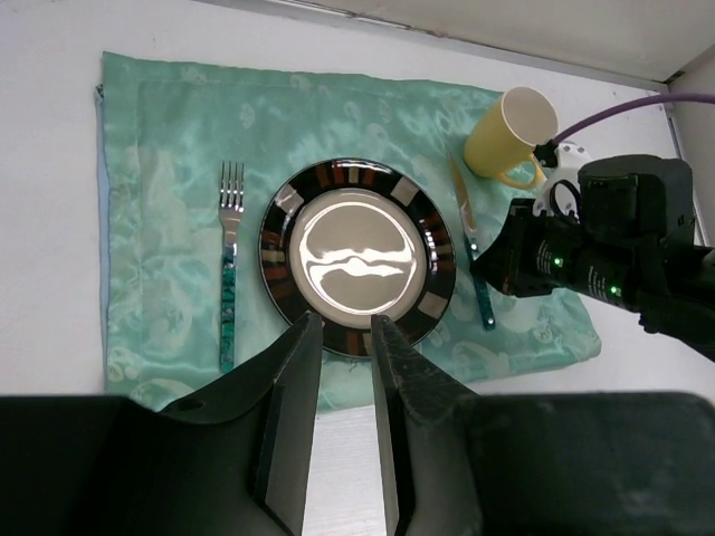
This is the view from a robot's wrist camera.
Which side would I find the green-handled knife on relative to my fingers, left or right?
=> right
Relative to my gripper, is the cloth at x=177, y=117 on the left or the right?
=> left
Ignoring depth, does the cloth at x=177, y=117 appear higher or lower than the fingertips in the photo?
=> higher
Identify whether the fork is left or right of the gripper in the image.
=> left
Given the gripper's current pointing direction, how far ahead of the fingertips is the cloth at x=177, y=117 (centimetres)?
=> approximately 33.5cm
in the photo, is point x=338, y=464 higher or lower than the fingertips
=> lower
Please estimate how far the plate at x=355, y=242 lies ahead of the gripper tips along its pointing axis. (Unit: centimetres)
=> approximately 25.5cm
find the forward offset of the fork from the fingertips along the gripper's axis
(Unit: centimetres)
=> approximately 28.7cm
